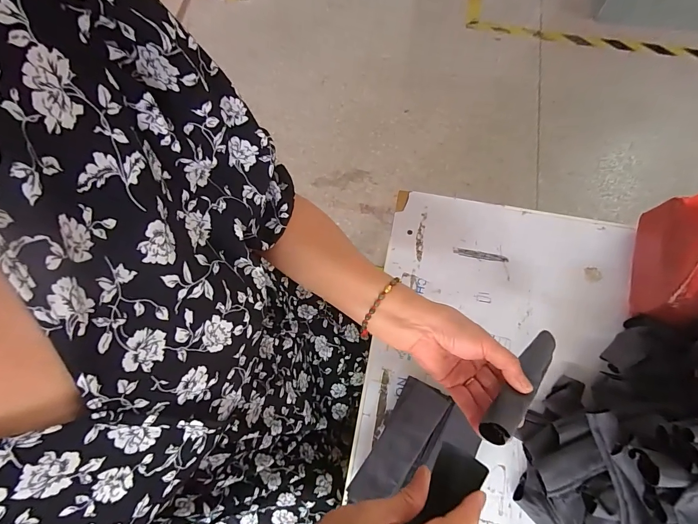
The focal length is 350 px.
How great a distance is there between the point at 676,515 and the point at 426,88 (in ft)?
5.51

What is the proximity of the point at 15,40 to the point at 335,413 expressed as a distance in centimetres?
50.2

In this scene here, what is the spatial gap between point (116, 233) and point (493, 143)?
160.6 centimetres

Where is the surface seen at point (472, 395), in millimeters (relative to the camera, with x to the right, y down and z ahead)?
(127, 137, 353)

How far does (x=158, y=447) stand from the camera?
9.50 inches

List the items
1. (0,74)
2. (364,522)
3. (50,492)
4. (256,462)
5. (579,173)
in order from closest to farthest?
1. (0,74)
2. (50,492)
3. (364,522)
4. (256,462)
5. (579,173)

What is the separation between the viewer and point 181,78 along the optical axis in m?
0.23

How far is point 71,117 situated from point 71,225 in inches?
2.17

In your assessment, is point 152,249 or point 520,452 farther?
point 520,452

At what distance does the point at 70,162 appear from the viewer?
18.9cm

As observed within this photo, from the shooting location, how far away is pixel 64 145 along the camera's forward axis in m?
0.19

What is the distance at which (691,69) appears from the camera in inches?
61.09

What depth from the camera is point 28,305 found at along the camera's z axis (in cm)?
17.2

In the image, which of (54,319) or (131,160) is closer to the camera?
(54,319)

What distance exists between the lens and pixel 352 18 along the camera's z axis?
168.4 centimetres

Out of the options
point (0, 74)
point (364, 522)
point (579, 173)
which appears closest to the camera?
point (0, 74)

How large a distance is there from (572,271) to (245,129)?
1.587 feet

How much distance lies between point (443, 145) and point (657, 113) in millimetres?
922

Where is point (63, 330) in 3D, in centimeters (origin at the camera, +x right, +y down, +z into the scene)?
(-14.7, 3.6, 18.4)

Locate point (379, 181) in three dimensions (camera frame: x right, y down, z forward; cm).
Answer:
(12.9, -33.4, 147.6)

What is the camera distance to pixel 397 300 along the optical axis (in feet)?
1.14

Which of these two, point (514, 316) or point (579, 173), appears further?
point (579, 173)

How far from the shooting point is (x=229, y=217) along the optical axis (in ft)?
0.94
